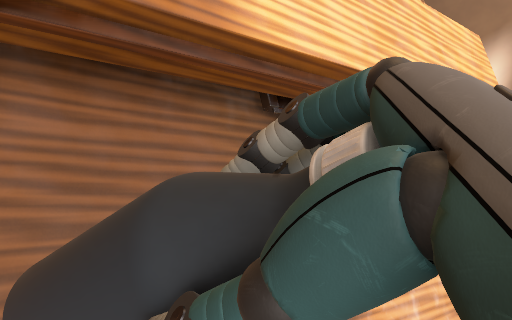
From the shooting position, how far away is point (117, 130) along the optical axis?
44.4 centimetres

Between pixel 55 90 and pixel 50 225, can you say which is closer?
pixel 50 225

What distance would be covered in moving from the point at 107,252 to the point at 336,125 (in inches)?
3.09

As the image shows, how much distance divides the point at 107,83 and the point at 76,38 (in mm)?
95

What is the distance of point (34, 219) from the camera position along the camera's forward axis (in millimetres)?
364

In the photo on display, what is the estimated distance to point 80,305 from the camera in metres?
0.152

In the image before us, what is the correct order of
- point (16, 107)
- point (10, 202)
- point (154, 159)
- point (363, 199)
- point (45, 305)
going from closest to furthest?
1. point (363, 199)
2. point (45, 305)
3. point (10, 202)
4. point (16, 107)
5. point (154, 159)

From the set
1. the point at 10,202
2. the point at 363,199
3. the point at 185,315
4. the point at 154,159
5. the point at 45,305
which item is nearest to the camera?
the point at 363,199

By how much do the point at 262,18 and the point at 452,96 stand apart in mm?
414

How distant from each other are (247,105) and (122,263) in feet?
1.525

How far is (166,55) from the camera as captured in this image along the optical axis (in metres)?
0.417

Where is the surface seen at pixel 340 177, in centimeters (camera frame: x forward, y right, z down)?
(8.3, 1.5, 0.3)

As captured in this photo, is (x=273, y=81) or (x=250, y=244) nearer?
(x=250, y=244)

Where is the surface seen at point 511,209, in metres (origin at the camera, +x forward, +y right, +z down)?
(0.061, 0.033, 0.006)

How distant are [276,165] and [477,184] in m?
0.098

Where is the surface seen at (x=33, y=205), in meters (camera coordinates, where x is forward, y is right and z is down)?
(0.367, -0.172, 0.035)

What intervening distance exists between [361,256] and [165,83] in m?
0.455

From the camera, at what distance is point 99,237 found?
6.03 inches

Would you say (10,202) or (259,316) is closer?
(259,316)

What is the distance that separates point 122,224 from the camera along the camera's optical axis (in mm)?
144

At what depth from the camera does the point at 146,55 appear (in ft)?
1.444

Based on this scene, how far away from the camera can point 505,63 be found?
1717 millimetres

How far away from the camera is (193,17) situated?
0.405 metres
